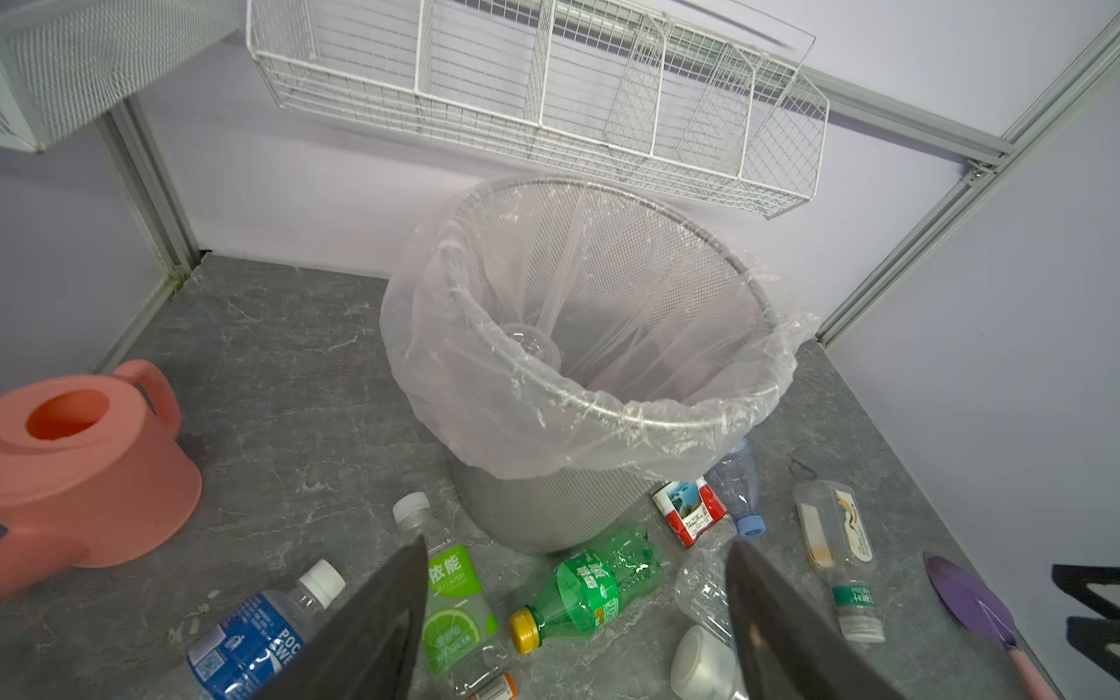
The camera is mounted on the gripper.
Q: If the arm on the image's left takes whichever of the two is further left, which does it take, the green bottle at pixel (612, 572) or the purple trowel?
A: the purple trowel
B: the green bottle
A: B: the green bottle
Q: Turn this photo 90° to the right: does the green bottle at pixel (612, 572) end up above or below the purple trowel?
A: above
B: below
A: A: above
